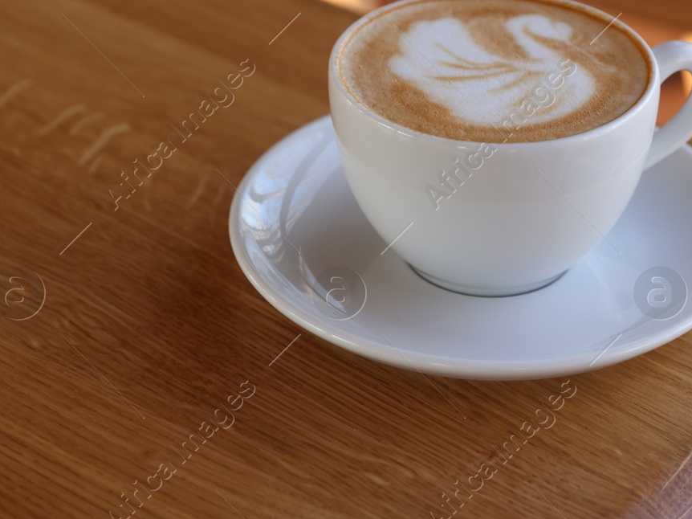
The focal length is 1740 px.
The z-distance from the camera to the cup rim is 472 mm.
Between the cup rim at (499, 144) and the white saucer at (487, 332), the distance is 55 mm.
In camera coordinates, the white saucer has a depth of 486 mm.
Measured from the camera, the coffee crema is 501 mm away.
